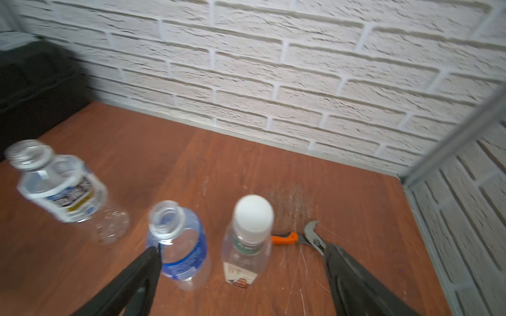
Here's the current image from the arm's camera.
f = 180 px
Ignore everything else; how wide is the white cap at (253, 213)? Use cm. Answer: Approximately 3.9 cm
